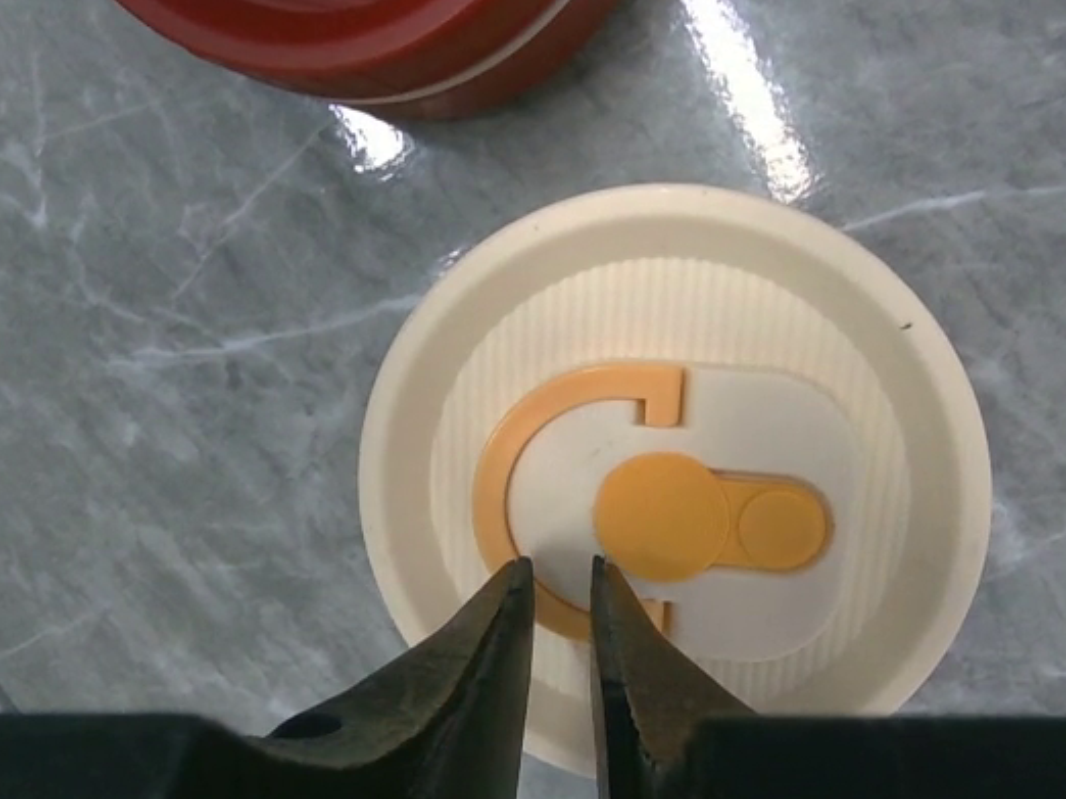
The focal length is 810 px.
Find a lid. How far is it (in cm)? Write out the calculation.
Pixel: (674, 381)
Opposite edges: (364, 530), (974, 404)
Apparent size = sqrt((974 - 364)**2 + (530 - 404)**2) = 623 px
Actual size ~ 11.2 cm
Distance = focal length * actual size / apparent size = 810 * 11.2 / 623 = 14.6 cm
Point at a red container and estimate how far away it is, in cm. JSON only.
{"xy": [438, 56], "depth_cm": 14.4}
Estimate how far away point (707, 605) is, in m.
0.150
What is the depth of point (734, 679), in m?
0.154
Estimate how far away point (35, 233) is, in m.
0.228
